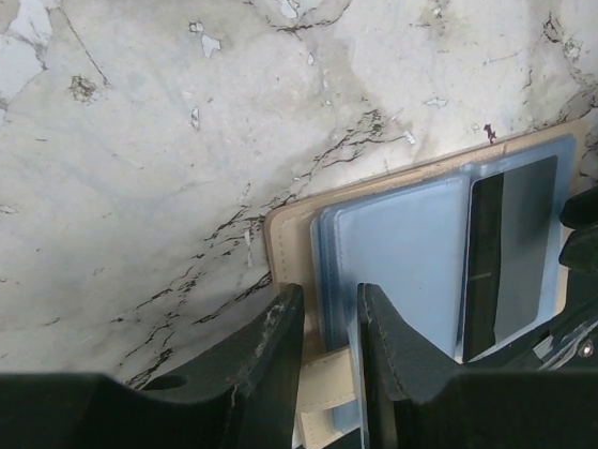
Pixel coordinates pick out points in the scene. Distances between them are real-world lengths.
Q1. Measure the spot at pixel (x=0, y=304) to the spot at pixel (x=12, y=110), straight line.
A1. 4.5 centimetres

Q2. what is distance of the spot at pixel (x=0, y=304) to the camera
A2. 11.7 centimetres

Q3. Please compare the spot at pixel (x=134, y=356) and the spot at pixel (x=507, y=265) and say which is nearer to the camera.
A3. The spot at pixel (x=134, y=356)

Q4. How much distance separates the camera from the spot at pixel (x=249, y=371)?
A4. 8.0 centimetres

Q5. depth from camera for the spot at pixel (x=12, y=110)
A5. 10.5 centimetres

